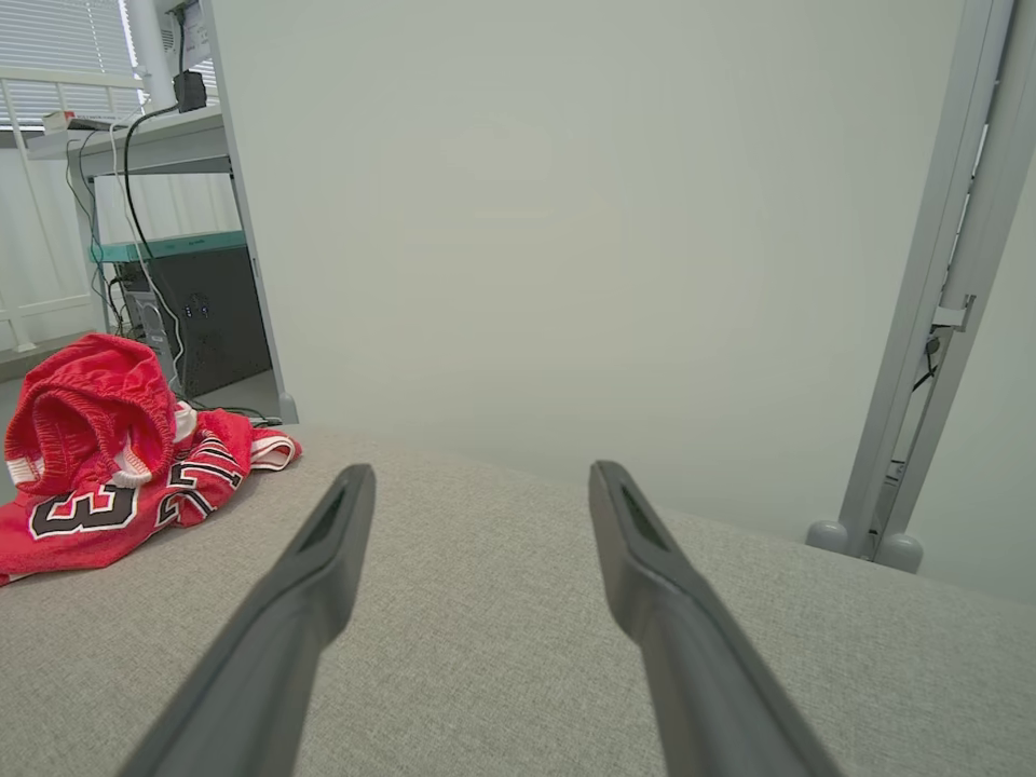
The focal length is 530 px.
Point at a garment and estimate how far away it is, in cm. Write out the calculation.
Pixel: (85, 475)
Edge pixels: (16, 407), (116, 560)
Span in the image = sqrt((116 - 16)^2 + (560 - 407)^2) = 183 px
Actual span ≈ 13.2 cm
Depth = focal length * actual span / span in the image = 530 * 13.2 / 183 = 38.2 cm
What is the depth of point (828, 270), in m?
0.521
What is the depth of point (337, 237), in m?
0.864
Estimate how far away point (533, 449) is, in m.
0.799
